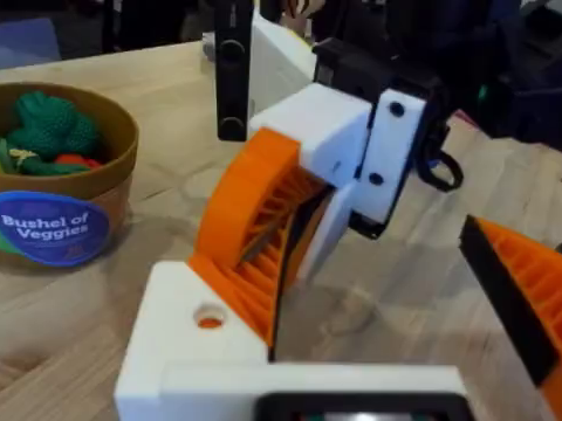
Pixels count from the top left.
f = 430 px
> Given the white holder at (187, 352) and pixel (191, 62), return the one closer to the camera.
The closer one is the white holder at (187, 352).
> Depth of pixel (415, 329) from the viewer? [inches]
15.1 in.
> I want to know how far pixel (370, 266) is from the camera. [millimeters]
That's 435 mm.
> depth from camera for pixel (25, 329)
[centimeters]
It's about 28.3 cm away.
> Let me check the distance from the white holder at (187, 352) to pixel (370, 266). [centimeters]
Roughly 35.8 cm in a straight line.
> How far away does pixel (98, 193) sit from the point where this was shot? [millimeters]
Estimated at 294 mm.
